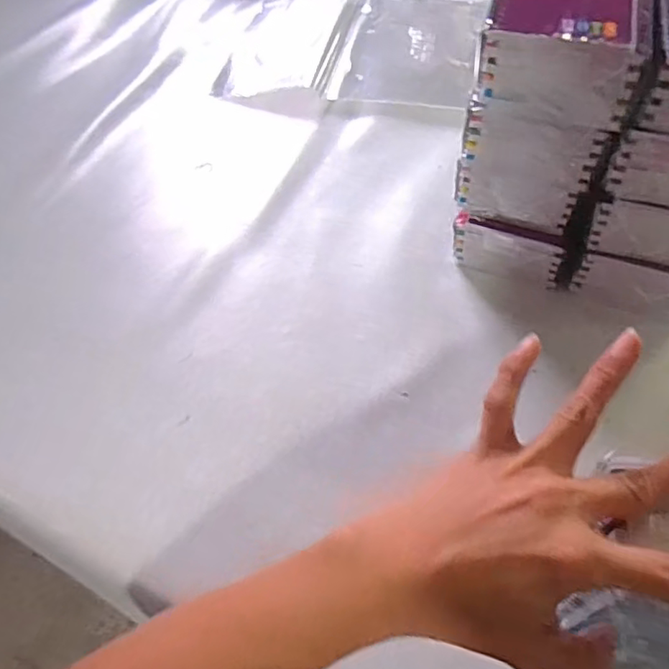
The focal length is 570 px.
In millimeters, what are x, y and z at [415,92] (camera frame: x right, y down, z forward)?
(95, -282, 630)

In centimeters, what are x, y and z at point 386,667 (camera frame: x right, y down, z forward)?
(3.2, 19.2, 34.8)

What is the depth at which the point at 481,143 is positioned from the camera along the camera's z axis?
0.379 metres

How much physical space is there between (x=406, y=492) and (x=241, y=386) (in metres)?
0.216

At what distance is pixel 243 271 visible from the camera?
50.9 cm

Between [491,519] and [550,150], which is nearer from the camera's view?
[491,519]

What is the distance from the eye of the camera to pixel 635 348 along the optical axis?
24.7cm

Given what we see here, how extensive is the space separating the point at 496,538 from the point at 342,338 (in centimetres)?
25.9

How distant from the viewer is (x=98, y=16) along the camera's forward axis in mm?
761

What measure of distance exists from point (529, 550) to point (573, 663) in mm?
54

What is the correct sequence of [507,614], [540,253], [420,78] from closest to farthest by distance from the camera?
[507,614] < [540,253] < [420,78]

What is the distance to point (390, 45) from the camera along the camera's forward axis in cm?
66.0

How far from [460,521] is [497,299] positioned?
0.897 feet

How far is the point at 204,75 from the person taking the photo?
66.0cm

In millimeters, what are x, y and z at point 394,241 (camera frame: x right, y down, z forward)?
(58, -89, 531)

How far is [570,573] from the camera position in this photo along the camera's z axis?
0.730ft

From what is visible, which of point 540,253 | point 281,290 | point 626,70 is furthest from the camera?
point 281,290

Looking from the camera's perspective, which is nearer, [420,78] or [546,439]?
[546,439]

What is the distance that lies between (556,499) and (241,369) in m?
0.282

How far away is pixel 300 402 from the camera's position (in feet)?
1.451

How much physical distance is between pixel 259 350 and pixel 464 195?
208 millimetres

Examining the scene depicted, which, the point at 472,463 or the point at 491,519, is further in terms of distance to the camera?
the point at 472,463

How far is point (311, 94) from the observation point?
632 mm
